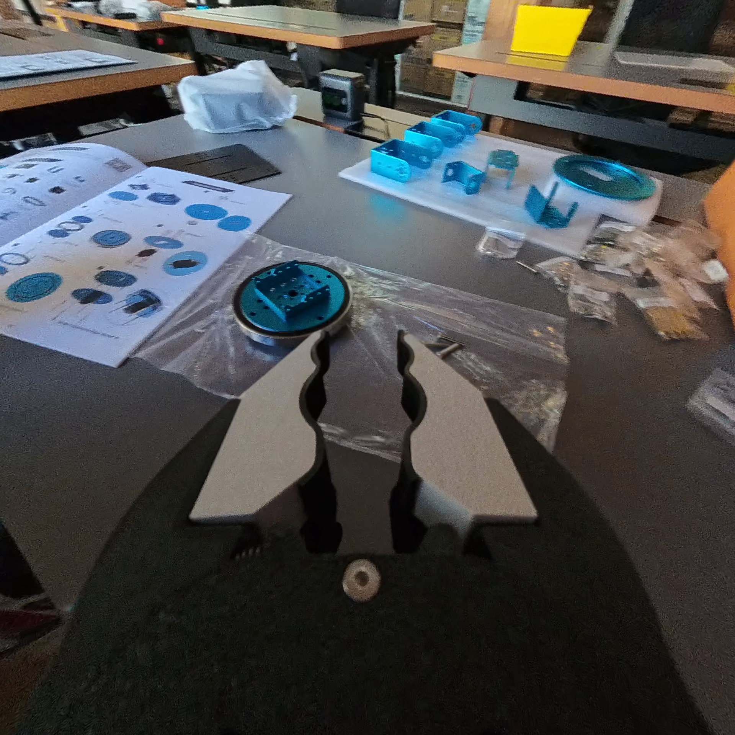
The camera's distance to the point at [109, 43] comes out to 39.4 in.
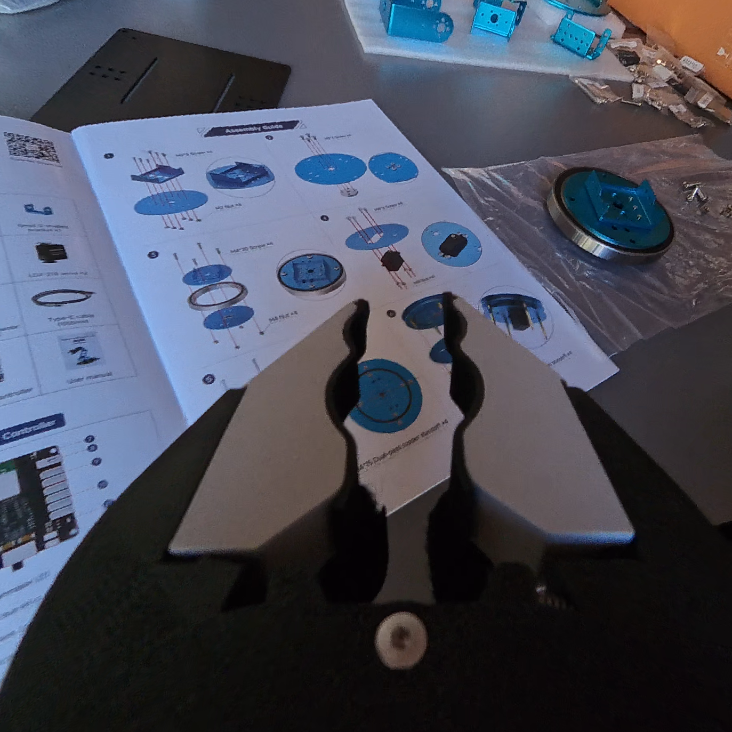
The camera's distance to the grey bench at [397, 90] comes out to 14.0 in.
